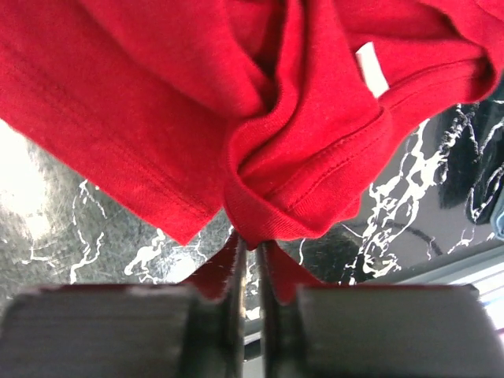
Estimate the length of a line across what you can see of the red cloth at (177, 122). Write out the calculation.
True span ≈ 19.6 cm
Opposite edges: (7, 122), (420, 122)
Span in the image = 420 − 7 = 413 px
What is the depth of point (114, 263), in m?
0.162
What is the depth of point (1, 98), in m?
0.113
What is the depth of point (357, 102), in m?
0.130
